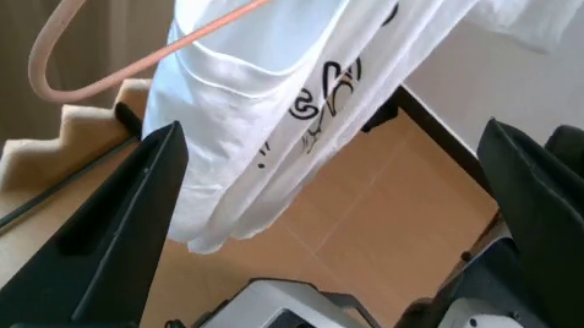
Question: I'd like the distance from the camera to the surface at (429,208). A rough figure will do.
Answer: 158 cm

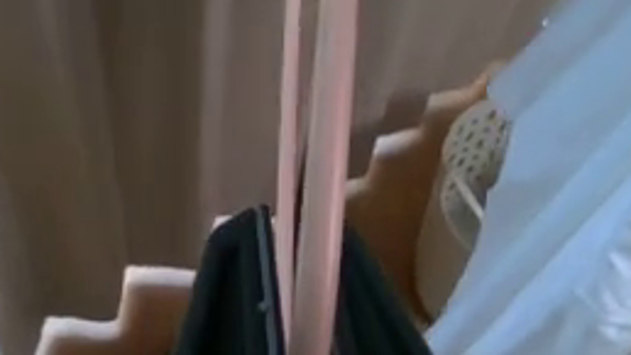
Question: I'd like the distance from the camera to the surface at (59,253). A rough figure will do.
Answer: 117 cm

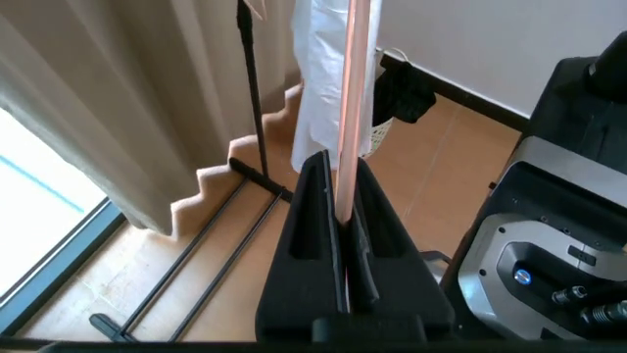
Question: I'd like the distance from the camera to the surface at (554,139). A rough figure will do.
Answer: 43 cm

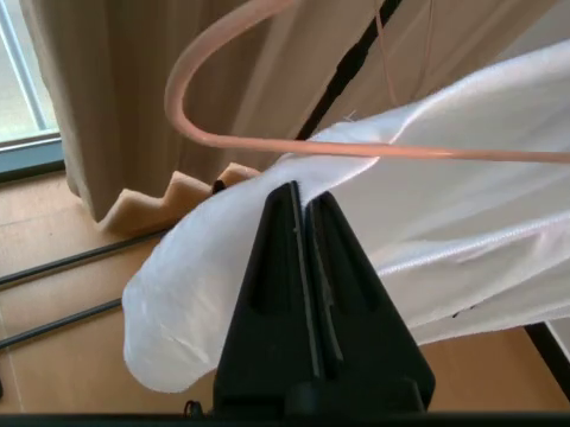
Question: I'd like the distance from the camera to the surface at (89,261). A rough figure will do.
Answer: 111 cm

